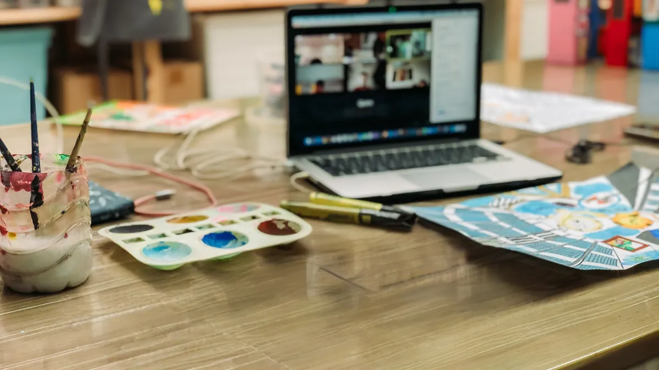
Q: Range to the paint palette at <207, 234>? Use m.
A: 1.23 m
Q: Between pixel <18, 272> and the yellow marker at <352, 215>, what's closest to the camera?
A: pixel <18, 272>
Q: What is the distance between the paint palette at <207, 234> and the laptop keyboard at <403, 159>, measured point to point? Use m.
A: 0.37 m
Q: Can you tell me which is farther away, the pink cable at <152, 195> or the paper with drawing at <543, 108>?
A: the paper with drawing
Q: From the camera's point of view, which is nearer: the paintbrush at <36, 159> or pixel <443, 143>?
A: the paintbrush at <36, 159>
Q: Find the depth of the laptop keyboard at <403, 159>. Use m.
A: 1.51 m
